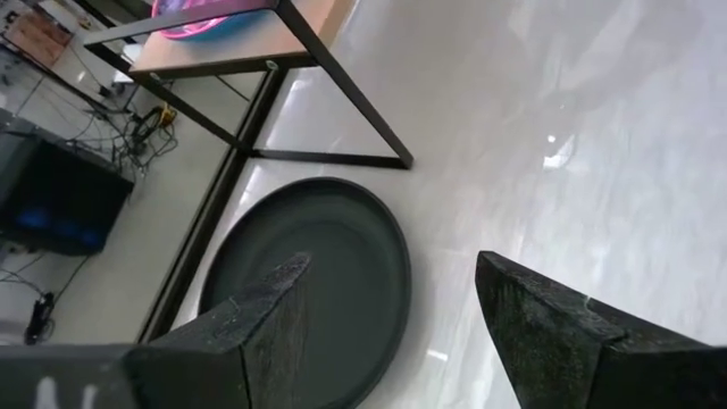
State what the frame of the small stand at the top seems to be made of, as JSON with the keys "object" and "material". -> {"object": "stand frame", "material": "metal"}
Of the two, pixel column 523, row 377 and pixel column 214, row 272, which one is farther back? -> Pixel column 214, row 272 is further.
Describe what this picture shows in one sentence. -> A gripper's two dark jaws reach over a shiny pale surface where a round, dark plate lies near a small stand with a black frame, with a dark boxy device and tangled cables in the background.
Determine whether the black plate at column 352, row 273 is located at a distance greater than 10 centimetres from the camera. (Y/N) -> Y
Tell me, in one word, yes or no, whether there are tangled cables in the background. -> Yes
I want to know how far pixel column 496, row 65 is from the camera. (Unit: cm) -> It's roughly 31.7 centimetres from the lens.
